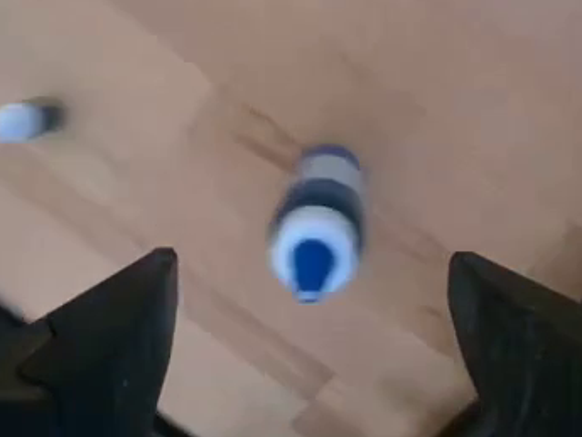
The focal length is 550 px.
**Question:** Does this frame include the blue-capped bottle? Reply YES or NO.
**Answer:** YES

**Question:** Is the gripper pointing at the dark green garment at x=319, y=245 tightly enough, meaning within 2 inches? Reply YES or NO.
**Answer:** I don't see any dark green garment in this image.

